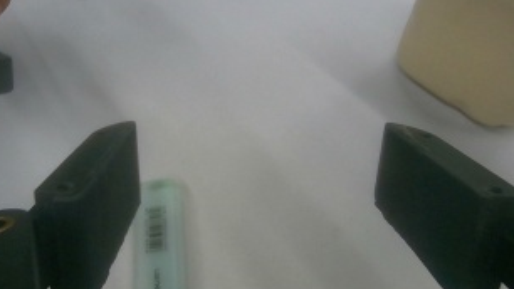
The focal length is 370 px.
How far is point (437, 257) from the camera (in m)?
0.078
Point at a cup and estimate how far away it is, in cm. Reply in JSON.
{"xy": [499, 26], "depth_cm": 16.7}
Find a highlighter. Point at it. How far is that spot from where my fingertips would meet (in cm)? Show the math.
Where the fingertips would meet: pixel (253, 140), depth ≈ 11.2 cm
Highlighter: pixel (158, 252), depth ≈ 17.3 cm
Forward = object depth − fingertip depth = 17.3 − 11.2 = 6.1 cm
Right of the fingertips ≈ -4.0 cm
Down from the fingertips ≈ 5.7 cm
Straight-line distance = √(forward² + right² + down²) = √(6.1² + (-4.0)² + 5.7²) = 9.3 cm
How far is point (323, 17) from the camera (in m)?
0.276
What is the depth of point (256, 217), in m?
0.195
